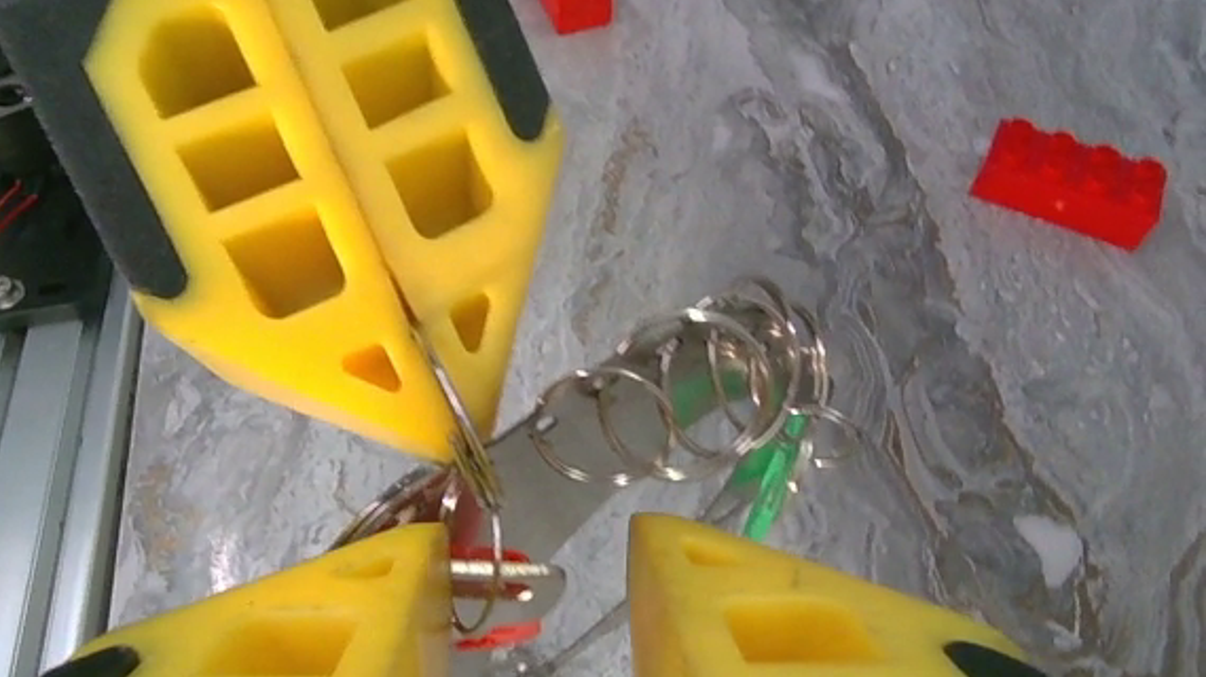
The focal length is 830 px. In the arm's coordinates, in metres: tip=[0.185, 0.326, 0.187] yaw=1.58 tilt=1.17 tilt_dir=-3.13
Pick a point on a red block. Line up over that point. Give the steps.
Red block: pixel (1094, 191)
Where the gripper would land: (542, 592)
Error right in the picture ≈ 0.216 m
Error up in the picture ≈ 0.190 m
Picture right, in the arm's axes = (cos(yaw), sin(yaw)) = (cos(1.58), sin(1.58)) = (-0.009, 1.000)
Picture up, in the arm's axes = (-sin(yaw), cos(yaw)) = (-1.000, -0.009)
Move = error right × picture right + error up × picture up = 0.216 × (-0.009, 1.000) + 0.190 × (-1.000, -0.009) = (-0.192, 0.214) m
Goal = tip + move = (0.185, 0.326) + (-0.192, 0.214) = (-0.007, 0.540) m
Distance to move = √((-0.192)² + 0.214²) = 0.288 m
Already lined up (within 0.02 m)? 0.288 ≥ 0.02, so no
